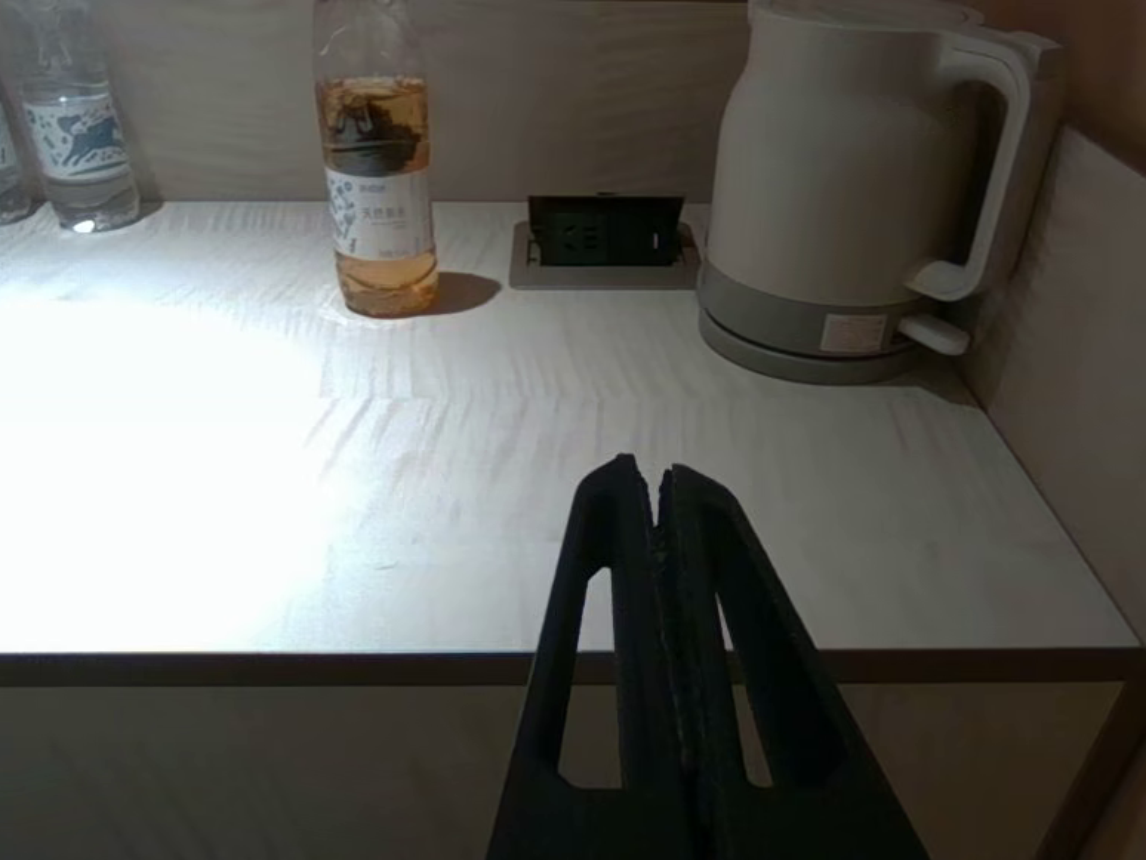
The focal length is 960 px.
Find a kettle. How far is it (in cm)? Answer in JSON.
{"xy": [849, 128], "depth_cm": 47.6}
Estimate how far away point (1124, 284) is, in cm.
40.2
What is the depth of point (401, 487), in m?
0.469
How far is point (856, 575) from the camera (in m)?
0.426
